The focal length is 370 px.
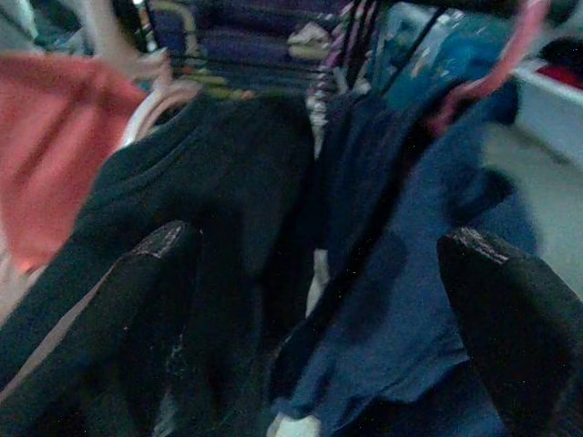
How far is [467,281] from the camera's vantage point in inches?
3.49

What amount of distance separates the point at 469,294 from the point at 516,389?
2.2 cm

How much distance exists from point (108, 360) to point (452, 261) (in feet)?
0.267

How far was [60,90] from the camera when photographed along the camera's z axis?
0.299 meters

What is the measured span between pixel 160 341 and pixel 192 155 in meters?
0.120

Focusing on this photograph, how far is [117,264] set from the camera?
76mm

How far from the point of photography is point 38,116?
294mm

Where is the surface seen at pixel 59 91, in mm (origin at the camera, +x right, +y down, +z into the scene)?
(-189, -100, 299)

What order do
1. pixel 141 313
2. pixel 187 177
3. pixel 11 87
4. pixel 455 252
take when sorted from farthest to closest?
pixel 11 87 > pixel 187 177 > pixel 455 252 > pixel 141 313

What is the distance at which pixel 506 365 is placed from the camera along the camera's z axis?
0.074 m

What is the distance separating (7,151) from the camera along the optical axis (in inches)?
11.32

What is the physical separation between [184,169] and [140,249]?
0.332 ft

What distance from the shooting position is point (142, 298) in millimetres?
66

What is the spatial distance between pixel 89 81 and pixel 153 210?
21.8cm

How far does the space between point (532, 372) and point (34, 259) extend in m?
0.384

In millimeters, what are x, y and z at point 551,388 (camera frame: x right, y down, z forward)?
(44, 30, 63)

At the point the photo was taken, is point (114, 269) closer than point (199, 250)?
Yes

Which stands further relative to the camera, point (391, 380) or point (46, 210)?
point (46, 210)

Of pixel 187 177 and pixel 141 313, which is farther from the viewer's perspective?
pixel 187 177

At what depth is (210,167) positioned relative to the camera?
18.6cm

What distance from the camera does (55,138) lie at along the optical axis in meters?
0.308

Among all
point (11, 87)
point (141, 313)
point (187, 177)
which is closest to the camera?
point (141, 313)

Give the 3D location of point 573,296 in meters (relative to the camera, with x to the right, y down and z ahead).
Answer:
(0.053, 0.016, 0.069)
